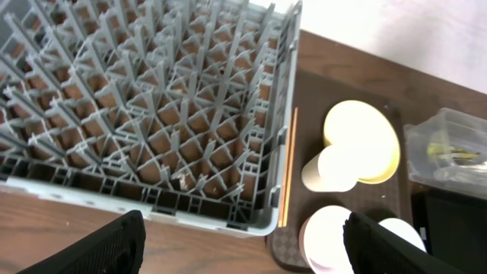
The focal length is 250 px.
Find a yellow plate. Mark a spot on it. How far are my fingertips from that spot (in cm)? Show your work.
Where the fingertips would meet: pixel (243, 224), depth ≈ 9.5 cm
Yellow plate: pixel (358, 128), depth ≈ 54.9 cm
Ahead = object depth - fingertip depth = 54.9 - 9.5 = 45.4 cm
Right of the fingertips ≈ 25.2 cm
Down from the fingertips ≈ -5.4 cm
Distance = √(ahead² + right² + down²) = √(45.4² + 25.2² + (-5.4)²) = 52.2 cm
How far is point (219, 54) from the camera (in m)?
0.509
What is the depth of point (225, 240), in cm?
40.4
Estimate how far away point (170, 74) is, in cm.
46.1
